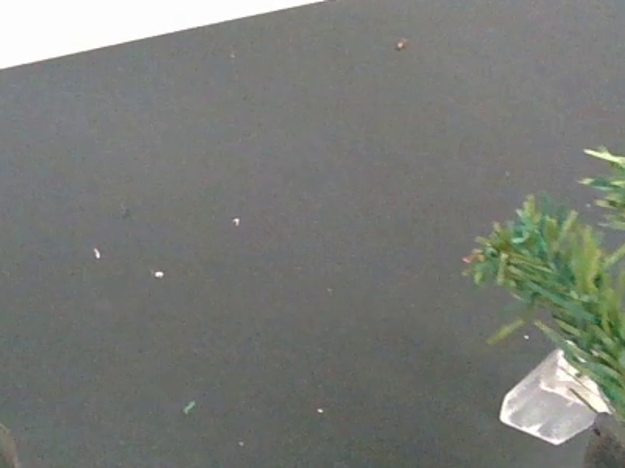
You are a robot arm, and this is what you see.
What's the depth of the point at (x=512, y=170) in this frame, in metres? Depth: 0.418 m.
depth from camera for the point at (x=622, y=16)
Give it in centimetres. 52.1 cm from the camera.
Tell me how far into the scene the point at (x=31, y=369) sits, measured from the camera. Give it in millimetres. Around 316 mm.
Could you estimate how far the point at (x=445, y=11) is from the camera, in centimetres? Looks like 50.7 cm.
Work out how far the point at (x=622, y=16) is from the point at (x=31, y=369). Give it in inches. They're about 20.7 in apart.
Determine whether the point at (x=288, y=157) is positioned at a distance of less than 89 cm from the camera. yes
